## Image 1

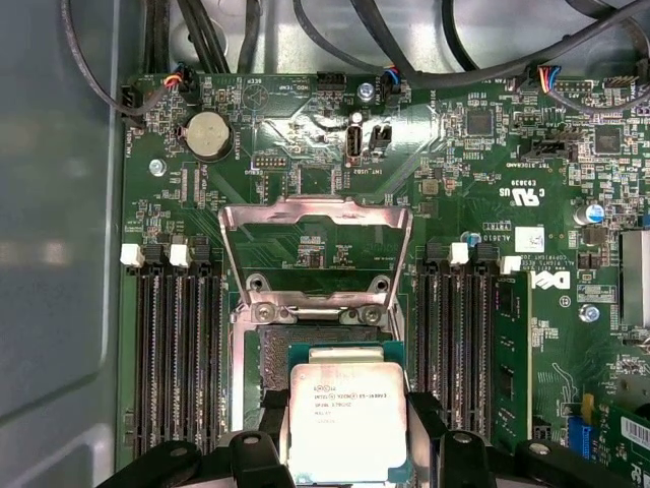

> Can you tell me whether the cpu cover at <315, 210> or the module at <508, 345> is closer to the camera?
The cpu cover
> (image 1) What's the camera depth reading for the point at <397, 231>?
Roughly 17.9 cm
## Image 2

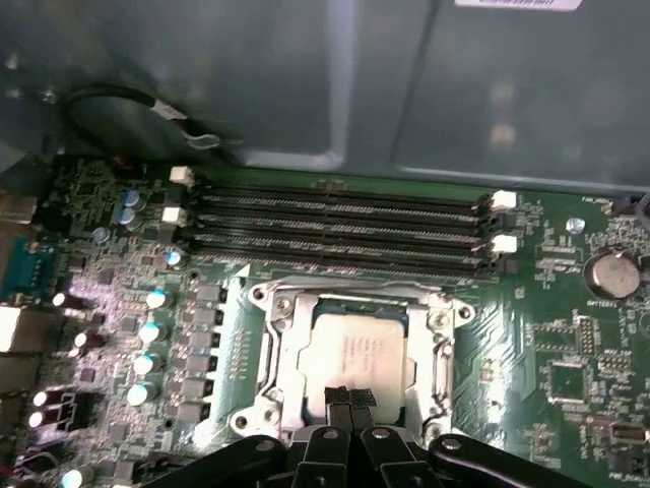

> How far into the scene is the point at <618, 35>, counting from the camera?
Roughly 10.6 cm
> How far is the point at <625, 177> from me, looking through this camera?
Roughly 17.9 cm
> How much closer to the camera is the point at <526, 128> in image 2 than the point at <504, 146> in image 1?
3.1 cm
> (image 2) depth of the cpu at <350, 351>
Roughly 17.1 cm
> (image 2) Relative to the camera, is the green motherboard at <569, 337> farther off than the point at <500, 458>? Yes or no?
Yes
